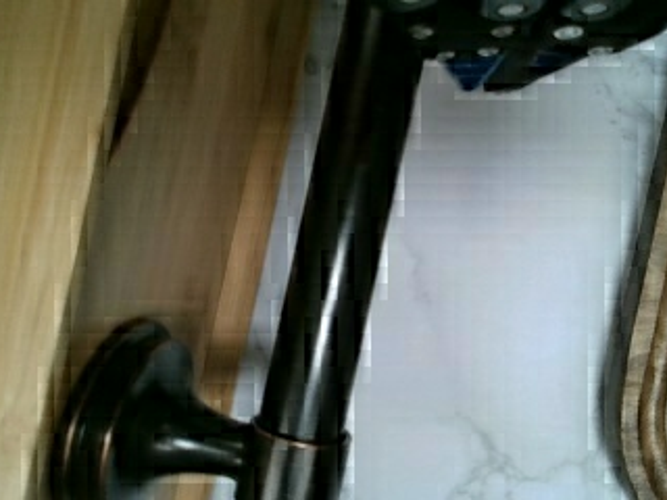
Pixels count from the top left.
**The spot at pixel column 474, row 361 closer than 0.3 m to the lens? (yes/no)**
Yes.

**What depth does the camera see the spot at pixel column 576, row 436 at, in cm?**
Approx. 22.6 cm.

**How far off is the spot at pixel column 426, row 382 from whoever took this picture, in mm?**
Approx. 236 mm.

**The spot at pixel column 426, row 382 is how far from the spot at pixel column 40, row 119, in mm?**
Approx. 161 mm.

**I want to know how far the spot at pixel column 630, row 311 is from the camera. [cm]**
Approx. 21.7 cm.

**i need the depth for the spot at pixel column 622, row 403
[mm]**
Approx. 215 mm.

